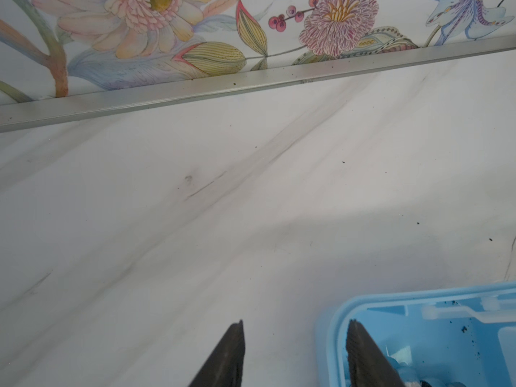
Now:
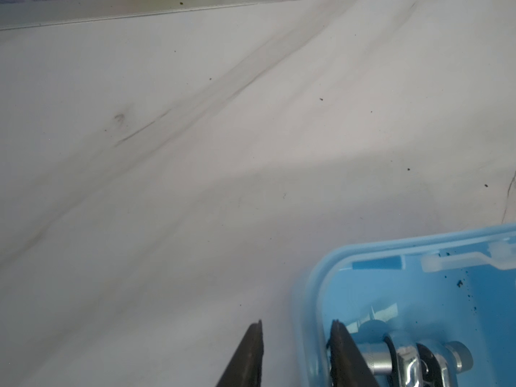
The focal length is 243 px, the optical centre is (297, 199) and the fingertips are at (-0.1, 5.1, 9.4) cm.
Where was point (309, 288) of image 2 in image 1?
[332, 327]
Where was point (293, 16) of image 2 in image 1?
[322, 94]
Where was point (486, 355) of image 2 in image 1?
out of view
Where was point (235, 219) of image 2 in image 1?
[272, 263]
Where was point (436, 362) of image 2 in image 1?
out of view
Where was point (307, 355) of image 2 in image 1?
[329, 382]
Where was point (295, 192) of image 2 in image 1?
[320, 240]
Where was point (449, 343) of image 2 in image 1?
[452, 383]
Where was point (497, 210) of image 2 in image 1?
[501, 263]
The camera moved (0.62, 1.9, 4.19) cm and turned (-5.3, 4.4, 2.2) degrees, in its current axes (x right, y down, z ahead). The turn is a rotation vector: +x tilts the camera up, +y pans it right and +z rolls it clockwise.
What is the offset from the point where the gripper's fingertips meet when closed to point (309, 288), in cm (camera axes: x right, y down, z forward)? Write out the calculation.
In image 1: (332, 327)
Lens distortion: small, but non-square pixels can throw off triangulation
Estimated depth ≈ 9.5 cm
Right of the camera ≈ 0.5 cm
Down from the camera ≈ 3.3 cm
From the fingertips = (right, down, depth) − fingertips = (0.5, 3.3, 9.5) − (-0.1, 5.1, 9.4) = (0.6, -1.8, 0.1) cm
If I closed now, would that point be between the fingertips? maybe
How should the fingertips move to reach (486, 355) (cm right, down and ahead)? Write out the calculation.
In image 1: out of view, so can't triangulate
Estimated depth ≈ 17.5 cm
Right of the camera ≈ 13.7 cm
Down from the camera ≈ 10.5 cm
From the fingertips = (right, down, depth) − fingertips = (13.7, 10.5, 17.5) − (-0.1, 5.1, 9.4) = (13.8, 5.4, 8.1) cm
If I closed now, would that point be between the fingertips? no
